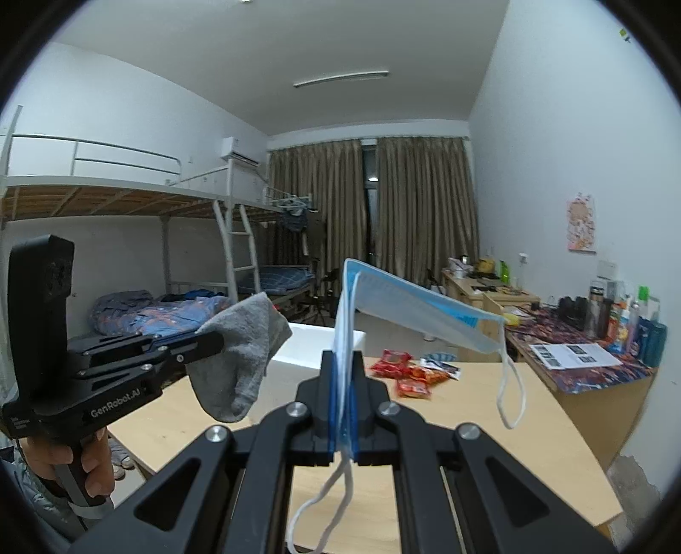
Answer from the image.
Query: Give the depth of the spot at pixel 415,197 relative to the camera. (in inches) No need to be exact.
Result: 139 inches
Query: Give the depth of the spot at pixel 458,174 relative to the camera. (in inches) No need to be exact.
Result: 130 inches
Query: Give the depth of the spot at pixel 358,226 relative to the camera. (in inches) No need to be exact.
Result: 151 inches
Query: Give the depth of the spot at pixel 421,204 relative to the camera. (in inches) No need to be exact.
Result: 139 inches
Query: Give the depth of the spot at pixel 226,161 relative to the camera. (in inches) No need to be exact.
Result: 122 inches
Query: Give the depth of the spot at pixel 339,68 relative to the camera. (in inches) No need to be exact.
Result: 85 inches
